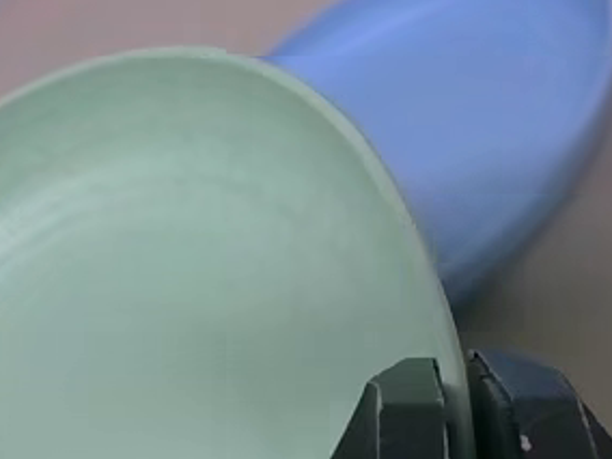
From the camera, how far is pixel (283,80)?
13.6 cm
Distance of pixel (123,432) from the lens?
15.6 cm
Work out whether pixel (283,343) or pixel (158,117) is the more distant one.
pixel (158,117)
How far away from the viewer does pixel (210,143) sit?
15.8 cm
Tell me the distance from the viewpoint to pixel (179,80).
16.0 cm
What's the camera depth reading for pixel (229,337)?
14.7 cm
